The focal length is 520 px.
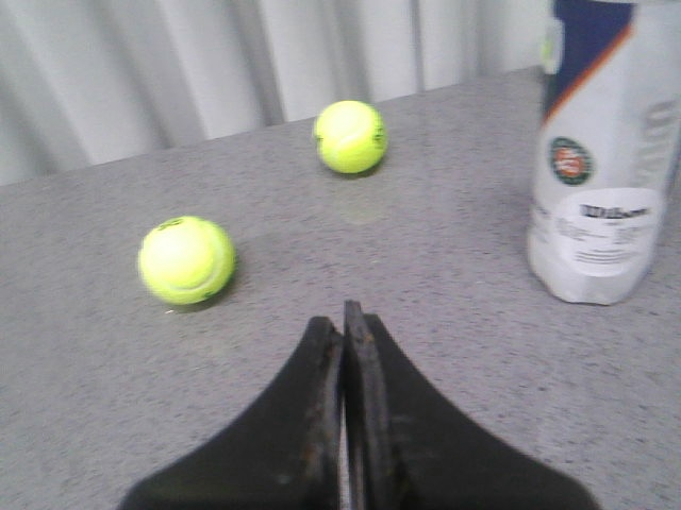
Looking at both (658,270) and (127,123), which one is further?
(127,123)

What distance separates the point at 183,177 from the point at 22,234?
0.160m

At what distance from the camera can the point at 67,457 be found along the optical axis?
0.328m

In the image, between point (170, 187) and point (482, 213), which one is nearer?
point (482, 213)

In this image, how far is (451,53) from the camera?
588mm

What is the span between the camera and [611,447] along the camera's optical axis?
0.282m

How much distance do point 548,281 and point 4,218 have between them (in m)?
0.520

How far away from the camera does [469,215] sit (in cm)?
43.1

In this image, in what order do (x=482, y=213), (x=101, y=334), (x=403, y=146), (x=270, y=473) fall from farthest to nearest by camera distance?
1. (x=403, y=146)
2. (x=482, y=213)
3. (x=101, y=334)
4. (x=270, y=473)

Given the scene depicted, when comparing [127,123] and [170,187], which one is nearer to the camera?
[170,187]

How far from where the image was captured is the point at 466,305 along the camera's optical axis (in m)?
0.365

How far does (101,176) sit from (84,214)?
0.205 ft

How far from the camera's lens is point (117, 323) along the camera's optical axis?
1.328ft

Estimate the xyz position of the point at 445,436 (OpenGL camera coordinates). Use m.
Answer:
(0.014, -0.028, -0.071)

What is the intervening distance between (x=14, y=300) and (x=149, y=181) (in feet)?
0.555

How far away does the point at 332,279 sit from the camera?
15.85 inches

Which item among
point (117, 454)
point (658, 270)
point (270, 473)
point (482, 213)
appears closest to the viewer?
point (270, 473)

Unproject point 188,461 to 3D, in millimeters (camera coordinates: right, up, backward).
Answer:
(-18, -28, -64)

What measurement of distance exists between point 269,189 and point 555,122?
0.291 meters

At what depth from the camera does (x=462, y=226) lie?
422 millimetres

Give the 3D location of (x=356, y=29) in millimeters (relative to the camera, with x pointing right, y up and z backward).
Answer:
(17, 218, -566)

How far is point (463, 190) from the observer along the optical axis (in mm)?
455

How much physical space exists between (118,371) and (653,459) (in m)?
0.335
